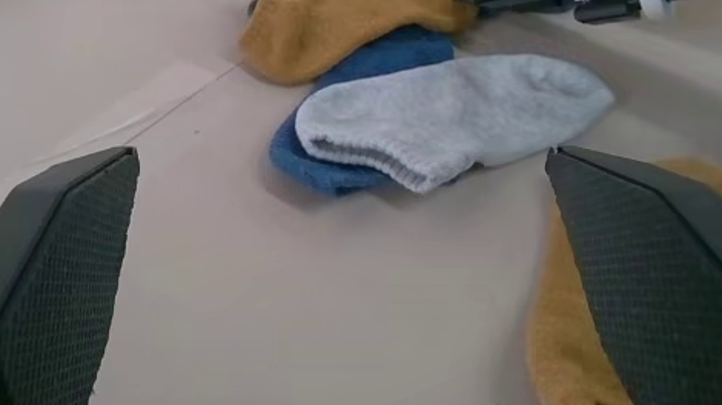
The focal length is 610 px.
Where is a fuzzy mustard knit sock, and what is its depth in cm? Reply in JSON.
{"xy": [315, 14], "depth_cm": 37.9}
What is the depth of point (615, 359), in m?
0.08
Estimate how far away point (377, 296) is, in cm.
24.2
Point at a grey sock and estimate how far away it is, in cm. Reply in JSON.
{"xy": [426, 123], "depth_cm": 30.8}
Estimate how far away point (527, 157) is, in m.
0.31
